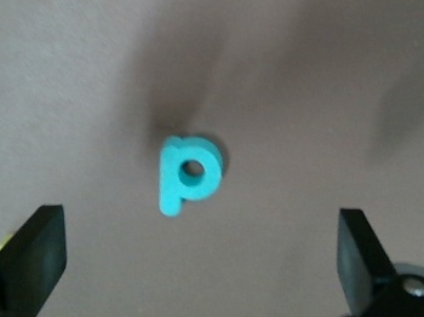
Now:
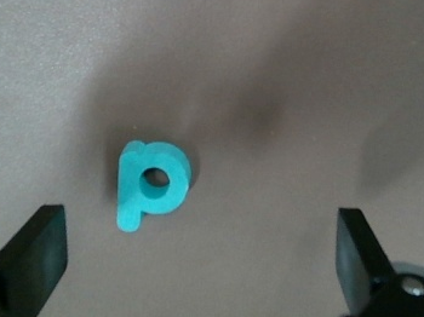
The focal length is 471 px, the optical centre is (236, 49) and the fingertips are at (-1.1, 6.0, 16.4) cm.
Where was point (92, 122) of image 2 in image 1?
[135, 112]
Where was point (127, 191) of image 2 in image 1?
[168, 181]
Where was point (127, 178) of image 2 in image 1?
[167, 169]
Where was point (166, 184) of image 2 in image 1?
[201, 174]
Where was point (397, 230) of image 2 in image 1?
[403, 206]
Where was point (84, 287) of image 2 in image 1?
[133, 264]
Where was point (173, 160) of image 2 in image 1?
[207, 153]
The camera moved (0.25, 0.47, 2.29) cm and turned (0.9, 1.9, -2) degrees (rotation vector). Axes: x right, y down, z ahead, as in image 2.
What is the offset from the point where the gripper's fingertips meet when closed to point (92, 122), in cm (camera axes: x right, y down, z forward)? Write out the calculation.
Match in image 1: (135, 112)
Lens distortion: small
With the camera's turn undone = (135, 112) rotated by (-0.9, -1.9, 2) degrees = (116, 116)
Disparity in x = 116 − 92 = 24 px
Pixels from centre = 116 − 236 = -120 px
Depth = (focal length × move right − pixels from centre × move ahead) ÷ disparity = (471 × 0.25 − (-120) × 2.29) ÷ 24 = (117.75 − (-274.8)) ÷ 24 = 392.55 ÷ 24 = 16.4 cm
Right of the camera = (x − centre x) × depth ÷ focal length = (92 − 236) × 16.4 ÷ 471 = -5.0 cm
Down from the camera = (y − centre y) × depth ÷ focal length = (122 − 49) × 16.4 ÷ 471 = 2.5 cm
From the fingertips = (right, down, depth) − fingertips = (-5.0, 2.5, 16.4) − (-1.1, 6.0, 16.4) = (-3.9, -3.5, 0.0) cm
Between the fingers? no
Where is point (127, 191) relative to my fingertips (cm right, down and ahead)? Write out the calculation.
Match in image 1: (168, 181)
Lens distortion: small
With the camera's turn undone = (168, 181) rotated by (-0.9, -1.9, 2) degrees = (147, 187)
Disparity in x = 147 − 127 = 20 px
Pixels from centre = 147 − 236 = -89 px
Depth = (focal length × move right − pixels from centre × move ahead) ÷ disparity = (471 × 0.25 − (-89) × 2.29) ÷ 20 = (117.75 − (-203.81)) ÷ 20 = 321.56 ÷ 20 = 16.1 cm
Right of the camera = (x − centre x) × depth ÷ focal length = (127 − 236) × 16.1 ÷ 471 = -3.7 cm
Down from the camera = (y − centre y) × depth ÷ focal length = (191 − 49) × 16.1 ÷ 471 = 4.9 cm
From the fingertips = (right, down, depth) − fingertips = (-3.7, 4.9, 16.1) − (-1.1, 6.0, 16.4) = (-2.6, -1.1, -0.3) cm
Between the fingers? maybe
